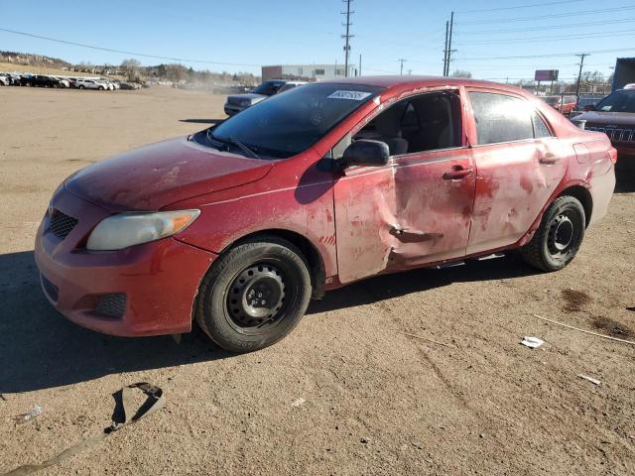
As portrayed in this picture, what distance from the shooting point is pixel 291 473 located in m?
2.34

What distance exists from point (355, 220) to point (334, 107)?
0.92 metres

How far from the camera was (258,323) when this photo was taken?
3.36 m

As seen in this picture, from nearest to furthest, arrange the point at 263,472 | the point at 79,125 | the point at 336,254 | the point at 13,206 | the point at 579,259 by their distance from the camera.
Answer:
the point at 263,472
the point at 336,254
the point at 579,259
the point at 13,206
the point at 79,125

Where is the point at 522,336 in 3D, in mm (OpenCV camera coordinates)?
(1468, 707, 3691)

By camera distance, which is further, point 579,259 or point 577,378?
point 579,259

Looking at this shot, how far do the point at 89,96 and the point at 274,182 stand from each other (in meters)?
42.9

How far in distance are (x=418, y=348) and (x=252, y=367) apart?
44.1 inches

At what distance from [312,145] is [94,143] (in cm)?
1132

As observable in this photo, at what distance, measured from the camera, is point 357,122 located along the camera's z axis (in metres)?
3.59

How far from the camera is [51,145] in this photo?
12.3 m

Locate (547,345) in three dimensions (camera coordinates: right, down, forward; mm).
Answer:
(1593, 747, 3574)

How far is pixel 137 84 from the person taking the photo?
7531cm

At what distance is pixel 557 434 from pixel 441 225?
1714 mm

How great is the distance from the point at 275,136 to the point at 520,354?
7.52 ft

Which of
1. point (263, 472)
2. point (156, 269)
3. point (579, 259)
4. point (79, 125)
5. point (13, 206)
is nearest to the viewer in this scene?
point (263, 472)

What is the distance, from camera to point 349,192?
11.3ft

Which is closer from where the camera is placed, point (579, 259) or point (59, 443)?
point (59, 443)

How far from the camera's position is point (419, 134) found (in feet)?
13.7

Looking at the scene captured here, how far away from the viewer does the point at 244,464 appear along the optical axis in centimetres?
239

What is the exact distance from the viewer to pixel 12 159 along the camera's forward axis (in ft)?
33.1

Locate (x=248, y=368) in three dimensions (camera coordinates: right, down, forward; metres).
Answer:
(-0.43, 0.81, 3.18)

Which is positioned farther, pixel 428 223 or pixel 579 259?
pixel 579 259
